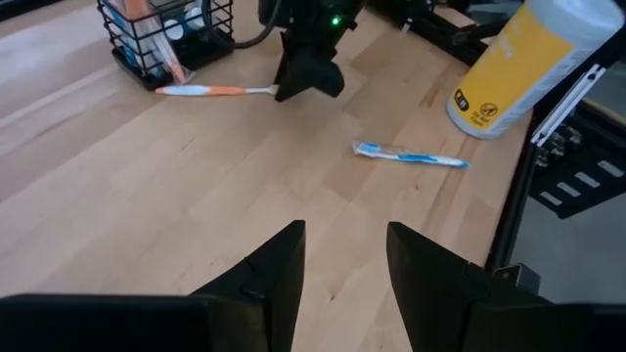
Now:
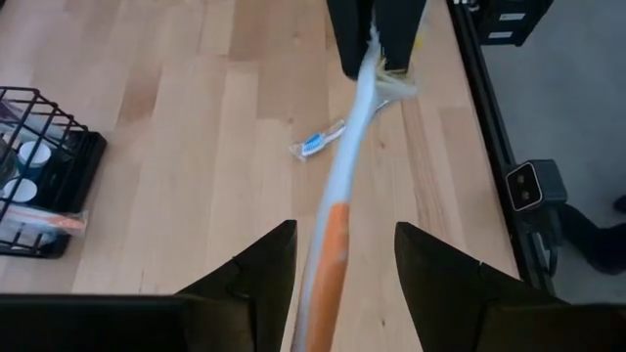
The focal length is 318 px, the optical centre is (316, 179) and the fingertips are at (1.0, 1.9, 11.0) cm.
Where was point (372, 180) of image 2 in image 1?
[393, 203]
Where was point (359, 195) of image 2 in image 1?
[377, 204]
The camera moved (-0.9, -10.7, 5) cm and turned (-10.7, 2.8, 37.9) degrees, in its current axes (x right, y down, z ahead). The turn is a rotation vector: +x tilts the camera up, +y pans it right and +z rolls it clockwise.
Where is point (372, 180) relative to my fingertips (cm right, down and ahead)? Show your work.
Same point in image 1: (393, 203)
Lens distortion: small
With the camera's turn undone = (393, 203) rotated by (10.7, -2.8, -37.9) degrees = (358, 100)
Shift in y = 100 - 180 = -80 px
Pixels from centre = 100 - 179 = -79 px
Depth = (focal length * move down - pixels from centre * move ahead) / shift = (318 * (-10.7) - (-79) * 5) / (-80) = (-3402.6 - (-395)) / (-80) = -3007.6 / (-80) = 37.6 cm
Right of the camera = (x - centre x) * depth / focal length = (372 - 316) * 37.6 / 318 = 6.6 cm
Down from the camera = (y - centre y) * depth / focal length = (180 - 179) * 37.6 / 318 = 0.1 cm
From the fingertips = (right, down, depth) - fingertips = (6.6, 0.1, 37.6) - (1.0, 1.9, 11.0) = (5.6, -1.8, 26.6) cm
Between the fingers? no
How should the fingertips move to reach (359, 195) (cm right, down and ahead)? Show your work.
Same point in image 1: (377, 204)
Lens distortion: small
With the camera's turn undone = (377, 204) rotated by (10.7, -2.8, -37.9) degrees = (346, 111)
Shift in y = 111 - 195 = -84 px
Pixels from centre = 111 - 179 = -68 px
Depth = (focal length * move down - pixels from centre * move ahead) / shift = (318 * (-10.7) - (-68) * 5) / (-84) = (-3402.6 - (-340)) / (-84) = -3062.6 / (-84) = 36.5 cm
Right of the camera = (x - centre x) * depth / focal length = (359 - 316) * 36.5 / 318 = 4.9 cm
Down from the camera = (y - centre y) * depth / focal length = (195 - 179) * 36.5 / 318 = 1.8 cm
From the fingertips = (right, down, depth) - fingertips = (4.9, 1.8, 36.5) - (1.0, 1.9, 11.0) = (3.9, -0.1, 25.5) cm
Between the fingers? no
